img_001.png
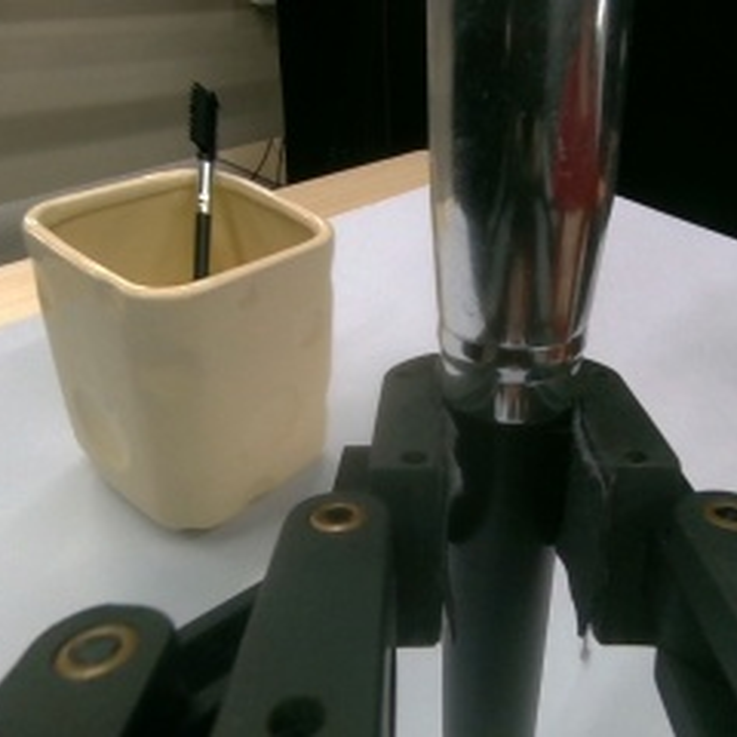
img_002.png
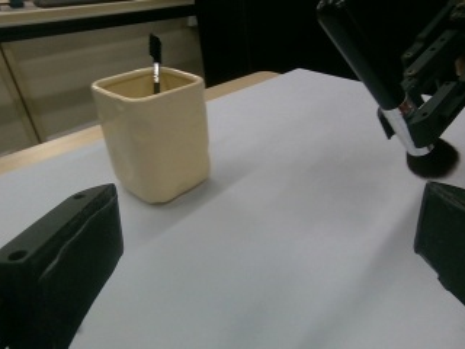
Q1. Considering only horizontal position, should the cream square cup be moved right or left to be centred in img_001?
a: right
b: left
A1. a

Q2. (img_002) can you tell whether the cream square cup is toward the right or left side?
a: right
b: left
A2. b

